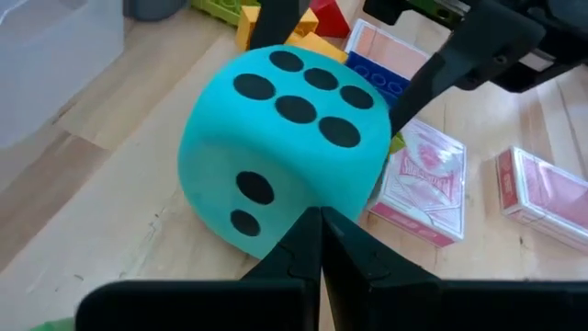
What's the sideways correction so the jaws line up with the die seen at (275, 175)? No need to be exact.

left: 2 cm

